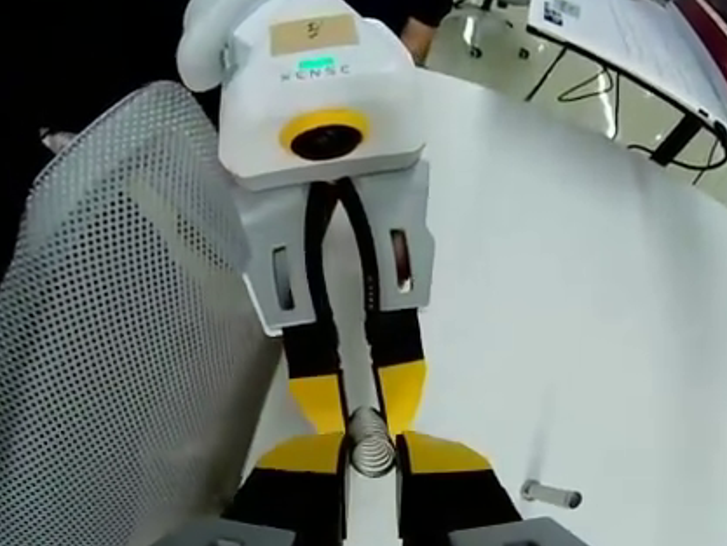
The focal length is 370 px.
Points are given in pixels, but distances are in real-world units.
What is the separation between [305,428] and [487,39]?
2.44 meters

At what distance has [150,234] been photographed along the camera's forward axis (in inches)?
6.48

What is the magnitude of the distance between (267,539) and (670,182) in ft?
1.88

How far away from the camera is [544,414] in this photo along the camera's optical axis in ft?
0.78

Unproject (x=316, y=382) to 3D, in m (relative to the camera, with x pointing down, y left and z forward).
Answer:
(0.046, 0.020, 0.149)

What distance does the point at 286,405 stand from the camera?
9.14 inches

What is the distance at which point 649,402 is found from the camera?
0.24 m

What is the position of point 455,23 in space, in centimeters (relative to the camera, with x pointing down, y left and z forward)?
(-162.0, -60.4, 195.6)

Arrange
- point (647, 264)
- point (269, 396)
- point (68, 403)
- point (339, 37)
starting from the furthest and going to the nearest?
1. point (647, 264)
2. point (269, 396)
3. point (68, 403)
4. point (339, 37)

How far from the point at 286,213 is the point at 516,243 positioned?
0.739ft

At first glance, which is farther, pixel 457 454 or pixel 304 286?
pixel 304 286

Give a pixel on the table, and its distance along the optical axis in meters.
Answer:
(607, 300), 0.283 meters

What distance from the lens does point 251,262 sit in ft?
0.48

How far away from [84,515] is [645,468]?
0.42 m

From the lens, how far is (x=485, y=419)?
23.6 cm

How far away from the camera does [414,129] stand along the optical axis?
0.367 feet

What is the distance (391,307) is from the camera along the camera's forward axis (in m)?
0.15

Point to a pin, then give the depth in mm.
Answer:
(550, 496), 182 mm

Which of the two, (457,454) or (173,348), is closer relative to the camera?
(457,454)
